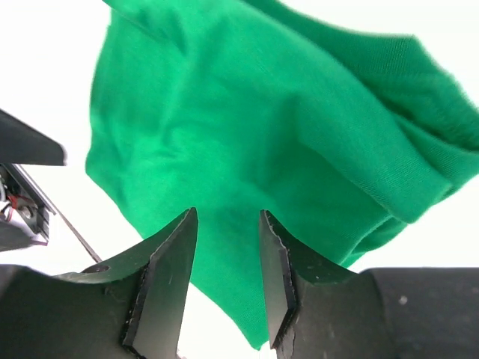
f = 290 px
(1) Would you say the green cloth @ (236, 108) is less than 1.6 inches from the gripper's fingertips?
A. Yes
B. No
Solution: B
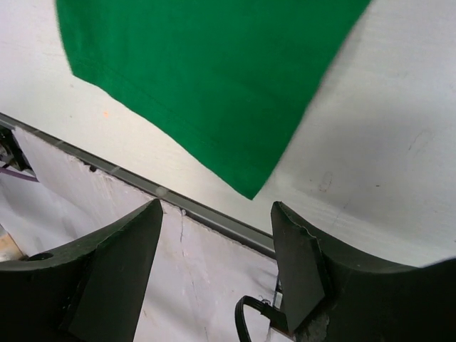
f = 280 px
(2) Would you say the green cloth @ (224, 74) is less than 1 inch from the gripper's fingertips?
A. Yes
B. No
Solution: B
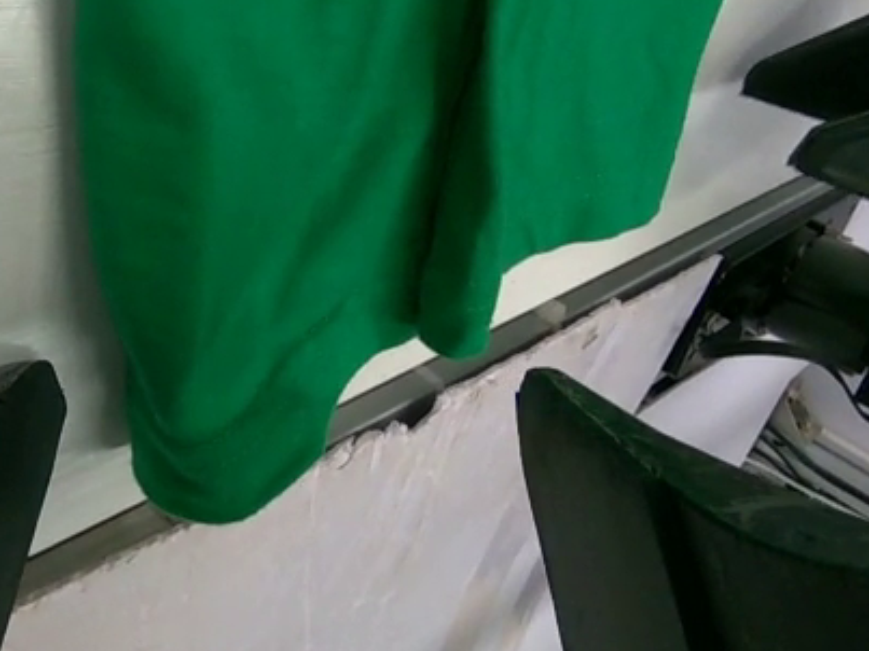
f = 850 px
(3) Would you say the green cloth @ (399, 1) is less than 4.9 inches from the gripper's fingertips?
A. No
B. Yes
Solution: B
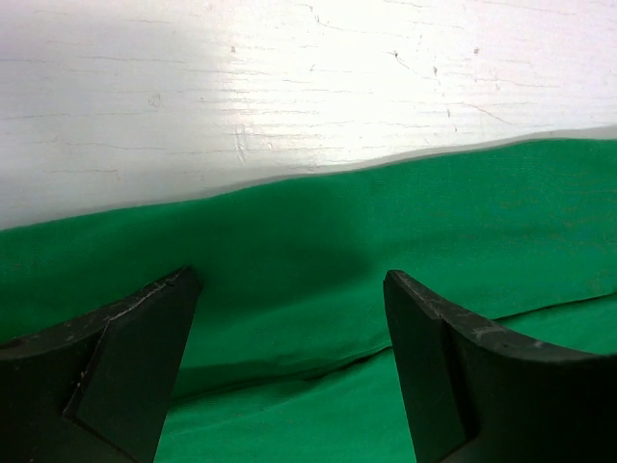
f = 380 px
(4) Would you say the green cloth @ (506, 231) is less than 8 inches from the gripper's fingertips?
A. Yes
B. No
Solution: A
